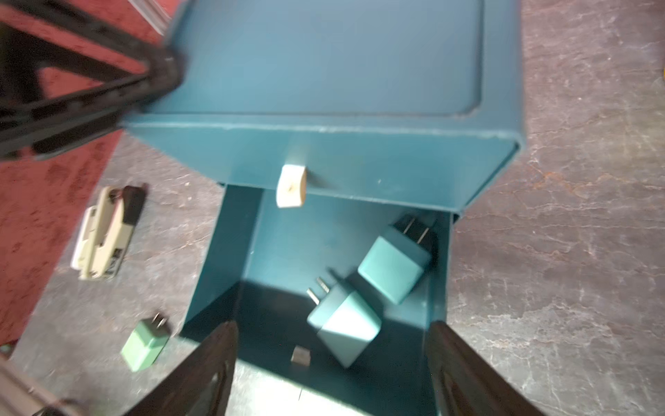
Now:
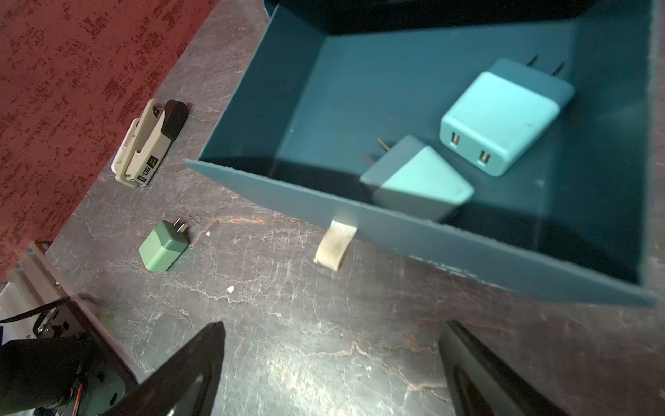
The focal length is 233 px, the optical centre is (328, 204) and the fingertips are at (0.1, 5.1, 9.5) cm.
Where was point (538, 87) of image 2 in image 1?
[411, 254]
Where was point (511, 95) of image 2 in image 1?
[396, 258]
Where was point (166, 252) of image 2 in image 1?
[150, 351]
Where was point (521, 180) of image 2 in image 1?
[412, 302]
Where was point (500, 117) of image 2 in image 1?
[391, 276]
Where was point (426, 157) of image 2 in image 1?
[353, 306]
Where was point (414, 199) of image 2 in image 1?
[343, 339]
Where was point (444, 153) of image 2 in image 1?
[364, 288]
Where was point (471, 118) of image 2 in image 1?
[375, 275]
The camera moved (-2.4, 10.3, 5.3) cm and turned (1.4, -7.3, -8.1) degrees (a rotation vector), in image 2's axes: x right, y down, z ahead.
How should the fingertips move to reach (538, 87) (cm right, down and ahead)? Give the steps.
Same point in image 1: (411, 254)
Lens distortion: small
Without the rotation = (411, 254) rotated by (-1.4, 7.3, 8.1) degrees = (438, 277)
Shift in y = 277 − 87 = 190 px
Pixels from centre = 277 − 204 = 73 px
Depth = (focal length × move down − pixels from centre × move ahead) ÷ shift = (233 × 10.3 − 73 × 5.3) ÷ 190 = (2399.9 − 386.9) ÷ 190 = 2013 ÷ 190 = 10.6 cm
Right of the camera ≈ 9.6 cm
Down from the camera ≈ -5.0 cm
From the fingertips = (right, down, depth) − fingertips = (9.6, -5.0, 10.6) − (0.1, 5.1, 9.5) = (9.5, -10.1, 1.1) cm
Would the fingertips close on that exact spot? no
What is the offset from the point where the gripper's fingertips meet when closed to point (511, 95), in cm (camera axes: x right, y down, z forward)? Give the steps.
Same point in image 1: (396, 258)
Lens distortion: small
Without the rotation = (396, 258) rotated by (-1.4, 7.3, 8.1) degrees = (421, 278)
Shift in y = 278 − 95 = 183 px
Pixels from centre = 278 − 204 = 74 px
Depth = (focal length × move down − pixels from centre × move ahead) ÷ shift = (233 × 10.3 − 74 × 5.3) ÷ 183 = (2399.9 − 392.2) ÷ 183 = 2007.7 ÷ 183 = 11.0 cm
Right of the camera ≈ 8.7 cm
Down from the camera ≈ -4.8 cm
From the fingertips = (right, down, depth) − fingertips = (8.7, -4.8, 11.0) − (0.1, 5.1, 9.5) = (8.6, -9.9, 1.5) cm
Would the fingertips close on that exact spot? no
